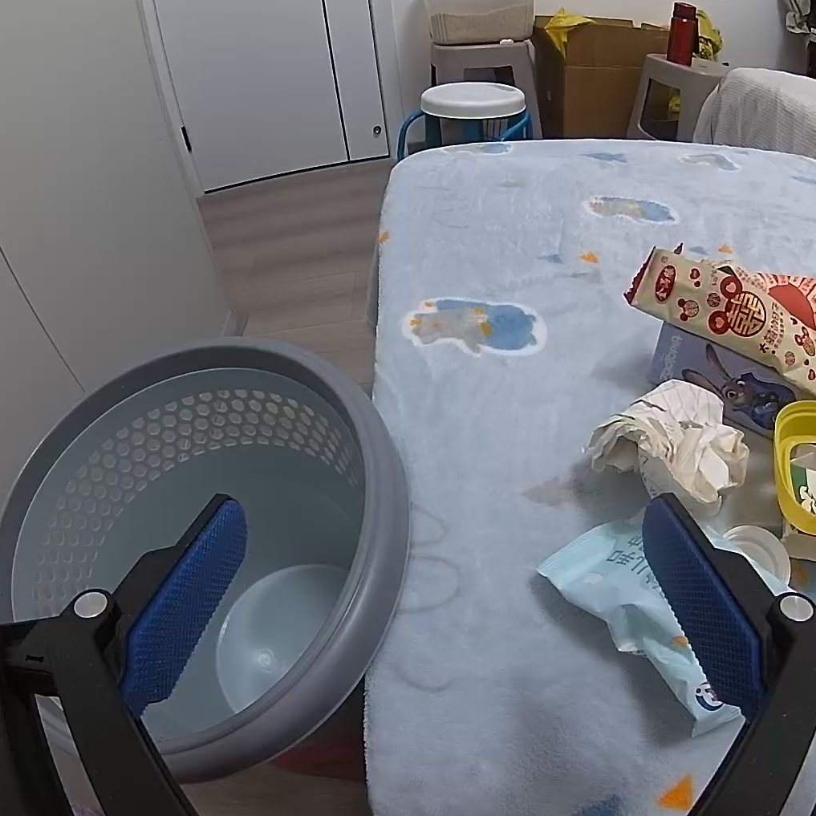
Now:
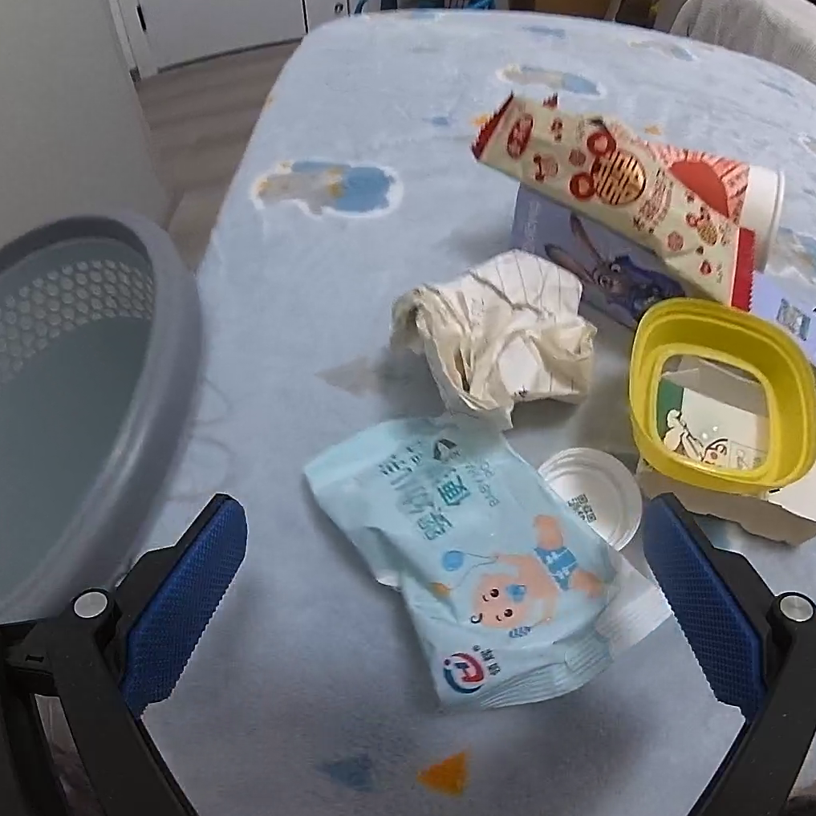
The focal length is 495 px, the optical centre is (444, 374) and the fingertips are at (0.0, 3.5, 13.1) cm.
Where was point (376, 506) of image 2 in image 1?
[624, 588]
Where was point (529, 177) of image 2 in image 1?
[674, 317]
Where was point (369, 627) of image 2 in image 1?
[606, 691]
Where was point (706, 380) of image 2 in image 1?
out of view
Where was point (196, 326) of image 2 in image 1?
[396, 458]
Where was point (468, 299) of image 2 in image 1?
[662, 423]
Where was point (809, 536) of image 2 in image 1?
out of view
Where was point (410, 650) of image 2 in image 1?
[643, 701]
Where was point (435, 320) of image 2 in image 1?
[652, 443]
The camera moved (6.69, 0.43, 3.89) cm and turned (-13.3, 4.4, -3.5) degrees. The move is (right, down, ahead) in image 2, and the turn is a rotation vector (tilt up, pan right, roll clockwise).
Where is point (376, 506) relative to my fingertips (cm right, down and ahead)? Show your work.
In image 1: (624, 588)
Lens distortion: too large to triangulate
Estimated depth ≈ 14.1 cm
Right of the camera ≈ -2.0 cm
Down from the camera ≈ 3.9 cm
Offset = (right, down, depth) − fingertips = (-2.0, 3.9, 14.1) − (0.0, 3.5, 13.1) = (-2.0, 0.4, 1.0) cm
Is that point where the fingertips would close? maybe
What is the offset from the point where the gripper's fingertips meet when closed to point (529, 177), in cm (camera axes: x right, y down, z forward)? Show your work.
In image 1: (674, 317)
Lens distortion: too large to triangulate
Estimated depth ≈ 18.5 cm
Right of the camera ≈ 3.4 cm
Down from the camera ≈ -7.9 cm
Offset = (right, down, depth) − fingertips = (3.4, -7.9, 18.5) − (0.0, 3.5, 13.1) = (3.4, -11.4, 5.4) cm
Is that point where the fingertips would close? no
